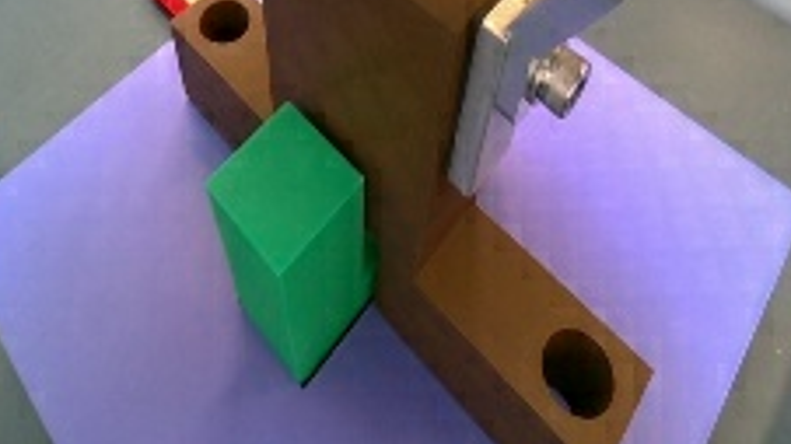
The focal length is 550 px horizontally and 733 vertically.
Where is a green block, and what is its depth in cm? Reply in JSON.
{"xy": [292, 235], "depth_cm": 13.7}
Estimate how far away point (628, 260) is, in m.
0.193
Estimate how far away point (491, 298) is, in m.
0.164
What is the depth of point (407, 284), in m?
0.169
